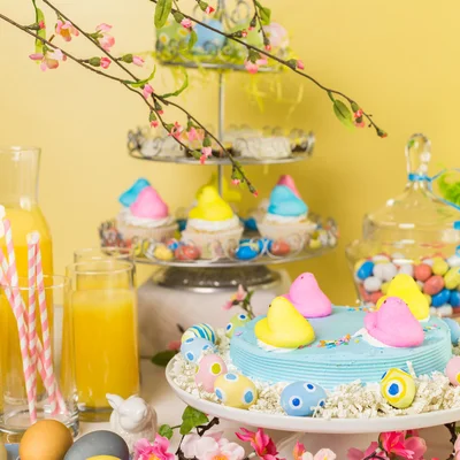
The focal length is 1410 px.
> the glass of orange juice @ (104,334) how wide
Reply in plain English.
roughly 0.06 m
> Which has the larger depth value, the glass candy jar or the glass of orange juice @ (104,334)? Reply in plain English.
Probably the glass candy jar.
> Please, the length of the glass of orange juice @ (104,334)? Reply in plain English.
It comes to about 0.16 m.
